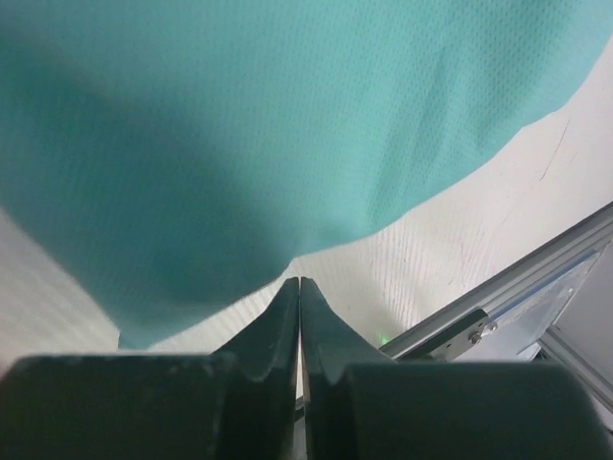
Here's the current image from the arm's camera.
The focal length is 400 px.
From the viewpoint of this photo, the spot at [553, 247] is 39.0 centimeters away.
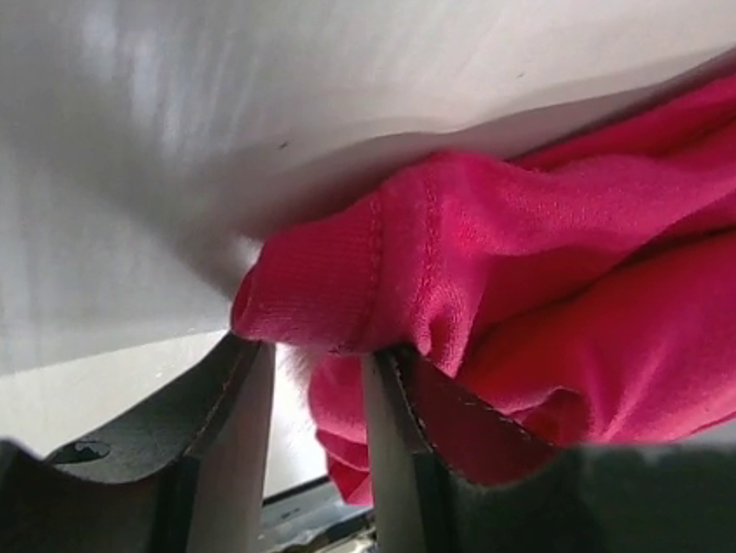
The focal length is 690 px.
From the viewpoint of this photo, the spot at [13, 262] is 9.2 centimeters away.
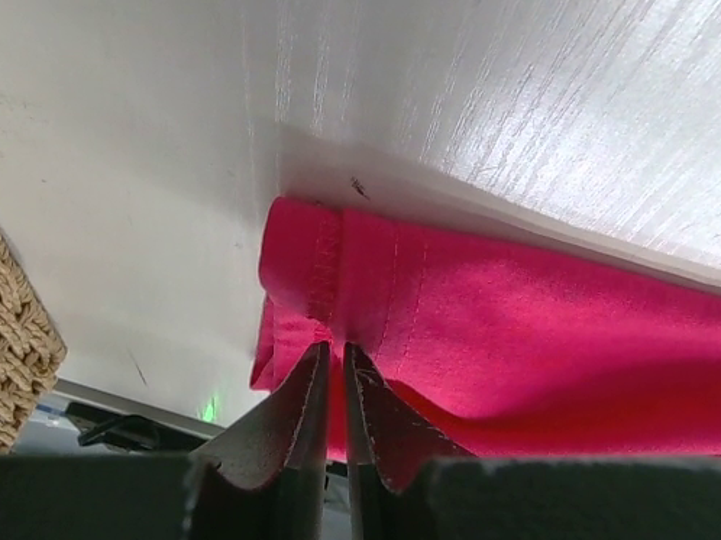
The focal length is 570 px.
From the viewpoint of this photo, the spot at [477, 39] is 9.3 centimeters away.
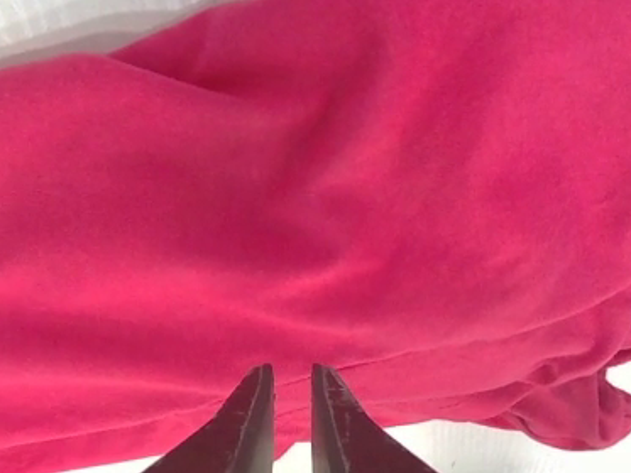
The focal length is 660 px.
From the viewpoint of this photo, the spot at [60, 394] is 21.8 centimeters away.
